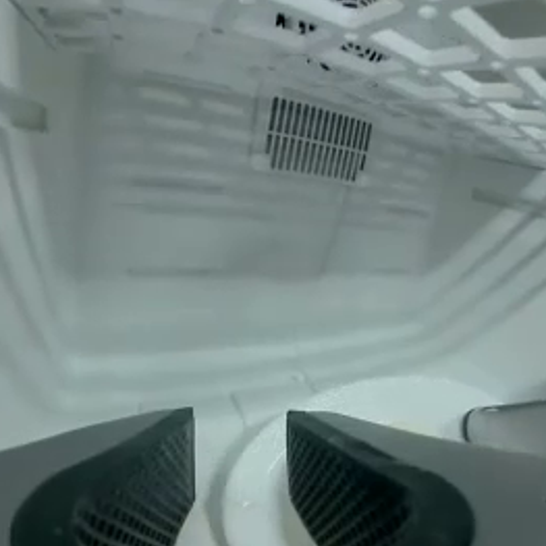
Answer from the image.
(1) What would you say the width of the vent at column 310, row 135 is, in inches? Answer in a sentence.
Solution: A gripper closing on the vent at column 310, row 135 needs an opening of about 1.9 inches.
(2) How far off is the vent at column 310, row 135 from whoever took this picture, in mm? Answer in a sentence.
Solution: The vent at column 310, row 135 appears at a camera distance of 207 millimetres.
